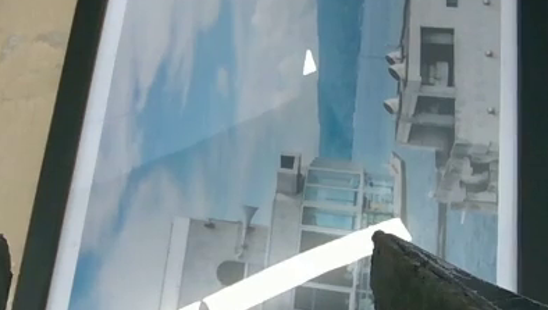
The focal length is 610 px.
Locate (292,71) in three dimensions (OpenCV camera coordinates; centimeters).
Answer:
(1.2, -5.9, 43.4)

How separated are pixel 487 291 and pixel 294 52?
0.34 meters

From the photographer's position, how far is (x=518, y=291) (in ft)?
1.30

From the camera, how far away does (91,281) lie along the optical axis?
1.290ft

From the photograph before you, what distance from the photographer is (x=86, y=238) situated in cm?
40.1

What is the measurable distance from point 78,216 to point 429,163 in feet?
0.79

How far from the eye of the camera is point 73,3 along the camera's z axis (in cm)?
46.0

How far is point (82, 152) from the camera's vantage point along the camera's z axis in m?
0.41

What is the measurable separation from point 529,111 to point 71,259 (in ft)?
1.05

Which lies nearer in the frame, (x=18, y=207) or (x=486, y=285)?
(x=486, y=285)

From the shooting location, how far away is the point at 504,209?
0.41 metres

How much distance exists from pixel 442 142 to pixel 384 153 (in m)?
0.04

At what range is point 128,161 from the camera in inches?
16.34

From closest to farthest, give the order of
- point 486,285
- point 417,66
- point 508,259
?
point 486,285 → point 508,259 → point 417,66

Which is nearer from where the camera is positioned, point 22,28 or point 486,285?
point 486,285

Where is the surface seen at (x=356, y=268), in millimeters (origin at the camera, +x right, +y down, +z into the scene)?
(52, 73, 400)

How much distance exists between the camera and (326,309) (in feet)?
1.29

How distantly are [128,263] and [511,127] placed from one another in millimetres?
271

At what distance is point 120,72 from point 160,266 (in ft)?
0.47

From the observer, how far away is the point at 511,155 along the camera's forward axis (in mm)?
418

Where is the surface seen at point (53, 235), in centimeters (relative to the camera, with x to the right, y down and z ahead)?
(-15.1, 5.5, 39.7)

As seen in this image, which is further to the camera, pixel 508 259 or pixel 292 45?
pixel 292 45

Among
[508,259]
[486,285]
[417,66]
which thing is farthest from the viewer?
[417,66]
